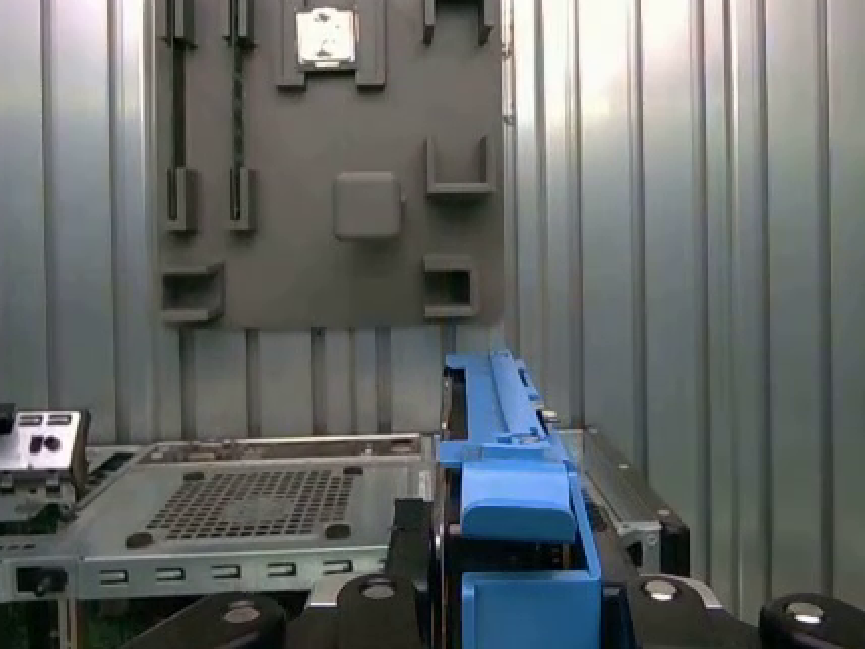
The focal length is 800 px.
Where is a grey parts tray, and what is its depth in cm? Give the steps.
Pixel: (331, 125)
Edges: (158, 147), (501, 147)
Size in pixels = 501 - 158 = 343 px
True size ≈ 20.0 cm
Depth = focal length · true size / size in pixels = 800 · 20.0 / 343 = 46.6 cm
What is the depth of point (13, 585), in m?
0.310
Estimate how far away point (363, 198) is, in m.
0.343
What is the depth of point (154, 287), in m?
0.485
